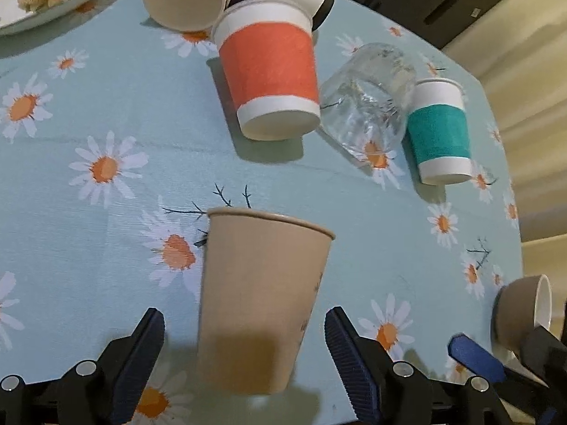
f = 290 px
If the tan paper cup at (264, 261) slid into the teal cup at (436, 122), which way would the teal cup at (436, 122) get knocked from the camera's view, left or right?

Right.

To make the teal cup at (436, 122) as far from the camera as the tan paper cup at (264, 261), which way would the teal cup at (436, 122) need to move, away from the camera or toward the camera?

Toward the camera.

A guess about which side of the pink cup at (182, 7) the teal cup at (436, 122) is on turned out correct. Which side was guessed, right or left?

Right.

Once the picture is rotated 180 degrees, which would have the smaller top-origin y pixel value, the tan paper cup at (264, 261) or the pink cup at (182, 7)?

The tan paper cup.

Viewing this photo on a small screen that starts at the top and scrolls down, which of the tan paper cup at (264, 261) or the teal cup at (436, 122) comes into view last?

The tan paper cup.

